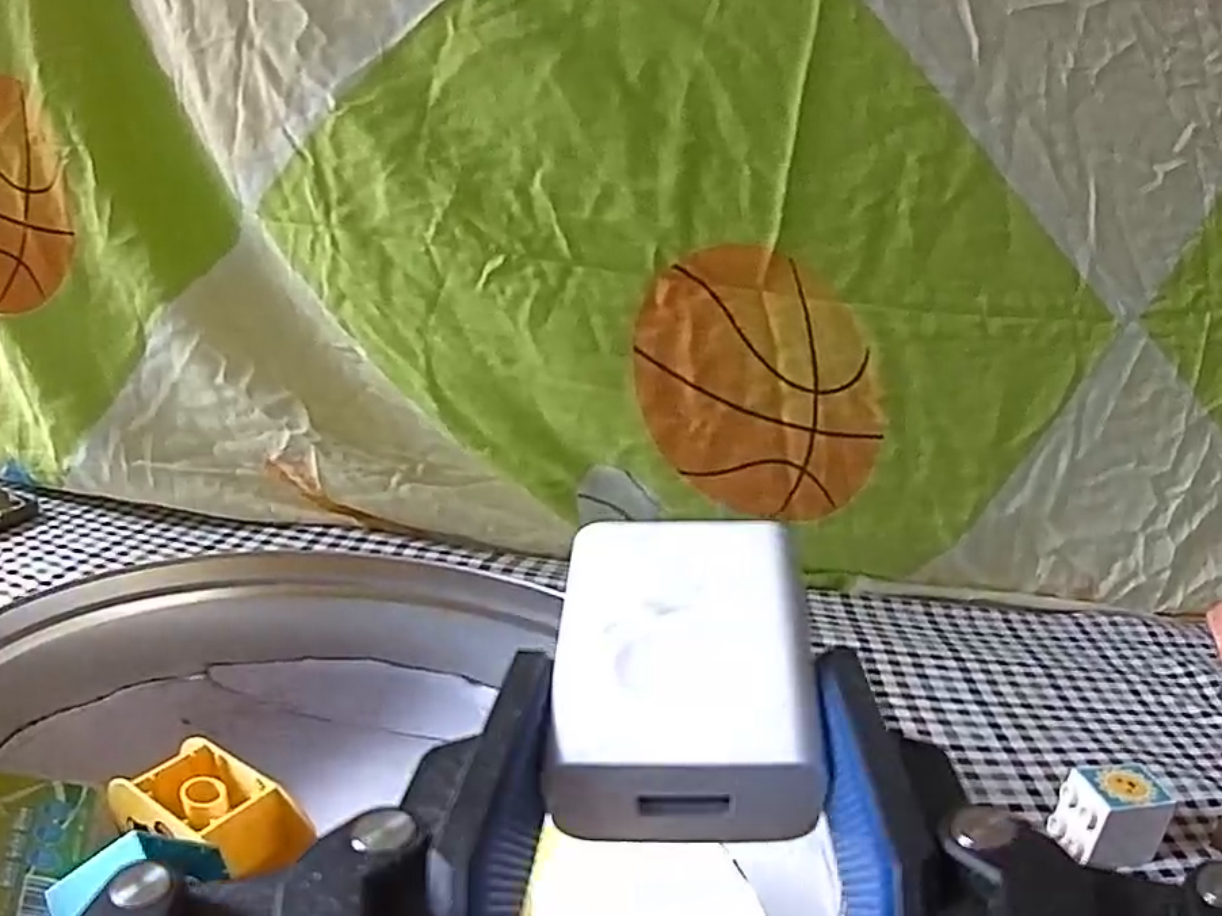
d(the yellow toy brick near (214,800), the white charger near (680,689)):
16.2 cm
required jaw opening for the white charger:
3.5 cm
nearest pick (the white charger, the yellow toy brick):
The white charger
